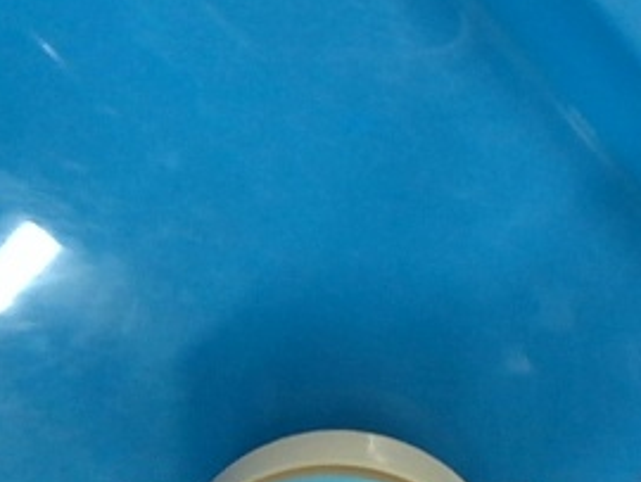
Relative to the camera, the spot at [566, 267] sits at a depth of 7 inches.
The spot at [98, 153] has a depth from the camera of 7 inches.
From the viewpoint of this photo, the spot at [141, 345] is 7 inches away.
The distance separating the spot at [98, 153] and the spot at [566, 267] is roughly 4 inches.
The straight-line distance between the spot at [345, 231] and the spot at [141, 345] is 2 inches.
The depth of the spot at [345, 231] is 7 inches.
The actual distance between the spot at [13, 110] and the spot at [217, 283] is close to 2 inches.
